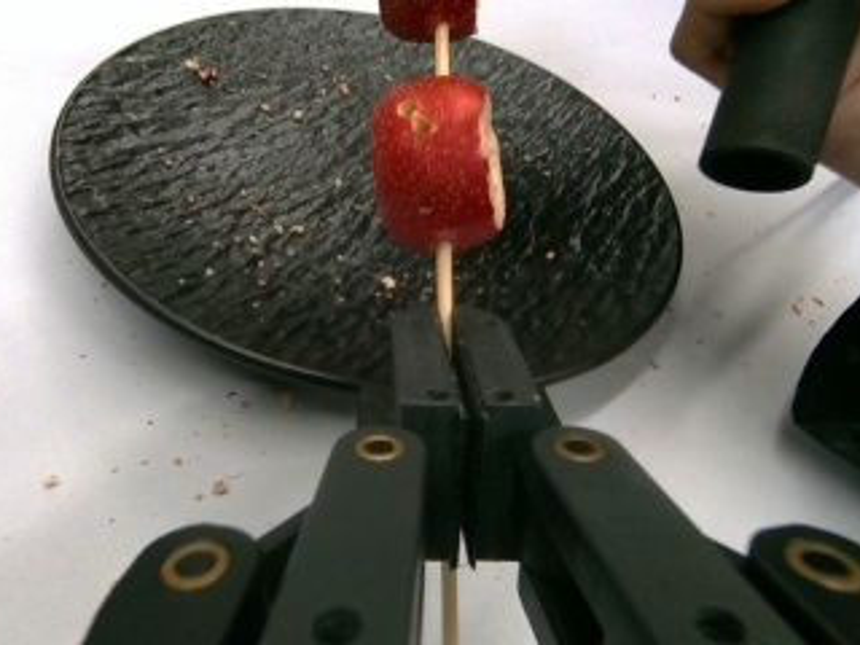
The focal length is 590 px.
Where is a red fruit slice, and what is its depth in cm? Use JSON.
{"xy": [436, 170], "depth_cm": 9.2}
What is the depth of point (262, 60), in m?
0.238
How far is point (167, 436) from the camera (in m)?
0.142
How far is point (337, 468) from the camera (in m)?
0.068
